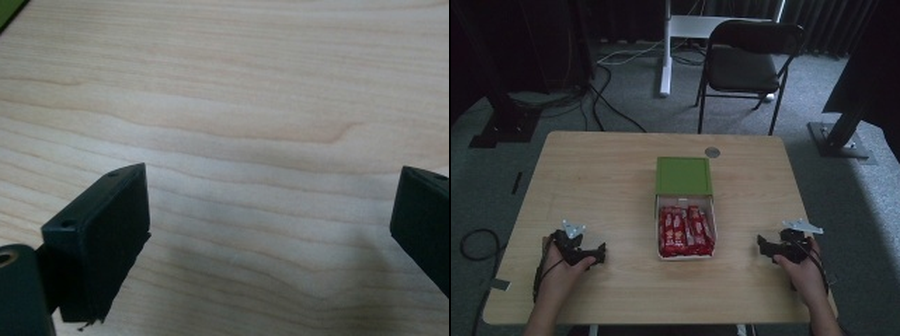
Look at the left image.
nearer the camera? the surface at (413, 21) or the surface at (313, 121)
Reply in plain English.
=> Looks like the surface at (313, 121).
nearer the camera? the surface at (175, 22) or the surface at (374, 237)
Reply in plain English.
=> Looks like the surface at (374, 237).
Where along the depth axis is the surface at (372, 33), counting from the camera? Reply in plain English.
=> Depth: 156 mm.
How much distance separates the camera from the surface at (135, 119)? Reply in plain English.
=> Somewhere near 142 mm.
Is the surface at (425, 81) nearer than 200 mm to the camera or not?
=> Yes
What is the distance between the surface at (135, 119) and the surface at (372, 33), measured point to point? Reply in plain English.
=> Just about 129 mm.
